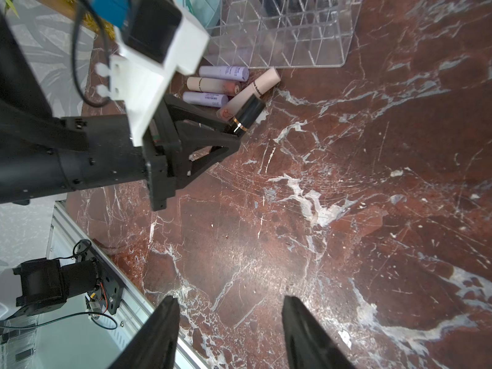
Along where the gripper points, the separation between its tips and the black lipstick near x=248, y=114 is 177 millimeters.
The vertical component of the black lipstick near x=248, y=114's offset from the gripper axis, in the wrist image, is 51 millimeters up.
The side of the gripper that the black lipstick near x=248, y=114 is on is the right.
